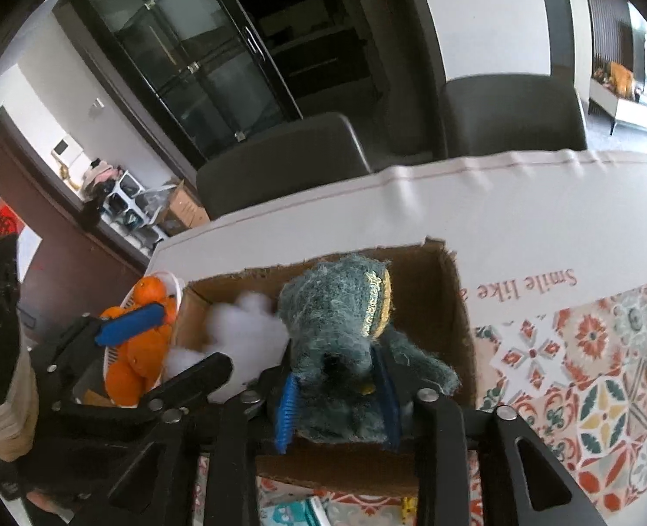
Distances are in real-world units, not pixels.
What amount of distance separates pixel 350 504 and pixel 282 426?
0.246m

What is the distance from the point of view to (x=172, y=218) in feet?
4.884

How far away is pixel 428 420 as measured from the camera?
0.063m

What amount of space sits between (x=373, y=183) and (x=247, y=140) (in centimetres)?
26.7

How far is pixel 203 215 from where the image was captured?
5.442 feet

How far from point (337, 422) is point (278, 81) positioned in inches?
54.08

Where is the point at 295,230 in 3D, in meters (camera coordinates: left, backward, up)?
(0.047, -0.450, 0.055)

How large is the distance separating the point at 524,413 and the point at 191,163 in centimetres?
183.7

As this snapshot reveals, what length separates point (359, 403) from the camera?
0.099m

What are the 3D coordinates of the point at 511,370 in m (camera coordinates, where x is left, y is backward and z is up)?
(-0.196, -0.212, -0.110)

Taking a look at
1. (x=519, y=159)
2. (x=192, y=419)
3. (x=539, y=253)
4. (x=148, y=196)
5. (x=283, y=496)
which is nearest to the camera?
(x=192, y=419)

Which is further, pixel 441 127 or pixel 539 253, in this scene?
pixel 441 127

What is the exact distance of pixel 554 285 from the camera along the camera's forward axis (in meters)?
0.233

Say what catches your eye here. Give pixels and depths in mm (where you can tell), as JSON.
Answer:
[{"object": "box", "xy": [453, 298], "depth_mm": 152}, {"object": "dark green plush toy", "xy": [348, 324], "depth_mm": 101}, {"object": "patterned cloth", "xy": [592, 368]}]

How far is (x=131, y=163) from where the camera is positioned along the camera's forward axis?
1314mm

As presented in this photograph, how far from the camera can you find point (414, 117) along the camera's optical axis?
128.9 cm

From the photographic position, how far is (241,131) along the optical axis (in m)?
1.321

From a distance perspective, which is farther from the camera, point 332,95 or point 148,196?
point 332,95
